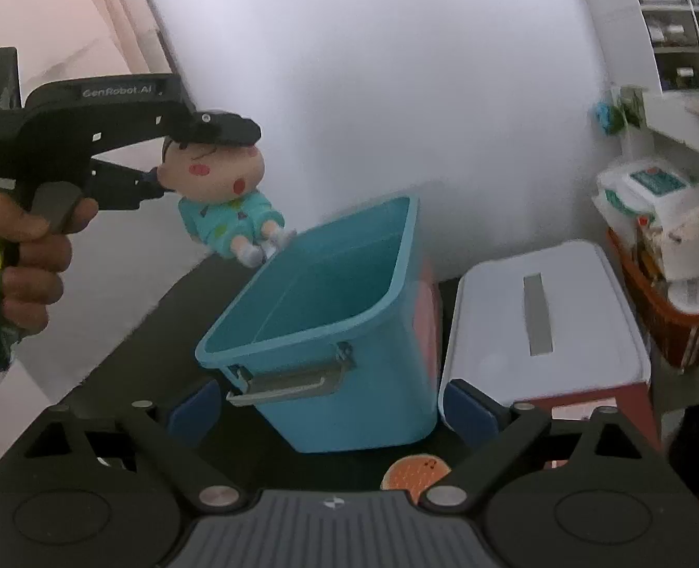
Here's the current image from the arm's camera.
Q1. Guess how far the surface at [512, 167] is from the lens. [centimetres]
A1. The surface at [512, 167] sits about 47.8 centimetres away.

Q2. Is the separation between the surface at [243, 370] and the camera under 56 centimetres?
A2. yes

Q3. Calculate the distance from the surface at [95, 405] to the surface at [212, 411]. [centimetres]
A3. That's roughly 26.5 centimetres.

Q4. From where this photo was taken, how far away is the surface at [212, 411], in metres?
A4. That's 0.110 metres.

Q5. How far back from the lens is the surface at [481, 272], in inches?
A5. 18.5 inches, roughly.

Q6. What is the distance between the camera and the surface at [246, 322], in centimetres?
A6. Depth: 38.0 centimetres.

